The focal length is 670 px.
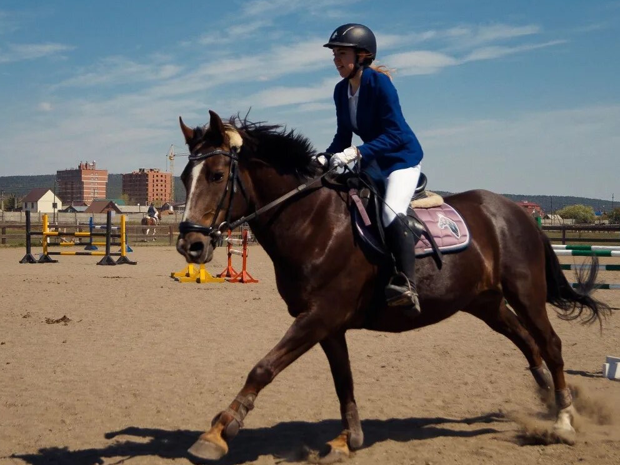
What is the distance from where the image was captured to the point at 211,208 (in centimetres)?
437

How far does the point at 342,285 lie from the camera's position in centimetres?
466

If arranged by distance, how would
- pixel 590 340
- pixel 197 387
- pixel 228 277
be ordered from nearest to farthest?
pixel 197 387
pixel 590 340
pixel 228 277

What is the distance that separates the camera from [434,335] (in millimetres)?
10269

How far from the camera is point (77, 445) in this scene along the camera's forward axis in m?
5.06

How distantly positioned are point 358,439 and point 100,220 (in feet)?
244

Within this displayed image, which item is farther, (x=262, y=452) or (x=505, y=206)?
(x=505, y=206)

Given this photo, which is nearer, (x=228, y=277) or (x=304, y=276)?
(x=304, y=276)

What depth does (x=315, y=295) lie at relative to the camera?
458 centimetres

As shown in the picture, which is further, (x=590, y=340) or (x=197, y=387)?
(x=590, y=340)

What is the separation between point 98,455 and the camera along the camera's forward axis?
4.84 metres

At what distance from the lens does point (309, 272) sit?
181 inches

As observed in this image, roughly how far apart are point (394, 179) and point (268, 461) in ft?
7.34

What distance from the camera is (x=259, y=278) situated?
767 inches

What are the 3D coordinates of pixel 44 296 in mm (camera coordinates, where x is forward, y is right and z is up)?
(14157, -5631, -1356)

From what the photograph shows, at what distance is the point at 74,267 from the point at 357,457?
63.6 ft

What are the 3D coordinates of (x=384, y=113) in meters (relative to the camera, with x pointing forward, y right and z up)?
(4.96, 0.55, 0.87)

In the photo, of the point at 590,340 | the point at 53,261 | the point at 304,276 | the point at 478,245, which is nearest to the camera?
the point at 304,276

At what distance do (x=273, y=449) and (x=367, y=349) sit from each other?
4110 millimetres

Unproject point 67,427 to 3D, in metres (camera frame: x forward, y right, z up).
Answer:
(5.51, -1.99, -1.60)

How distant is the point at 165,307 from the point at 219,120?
9004 millimetres

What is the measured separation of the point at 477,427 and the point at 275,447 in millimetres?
1761

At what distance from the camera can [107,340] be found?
9452 millimetres
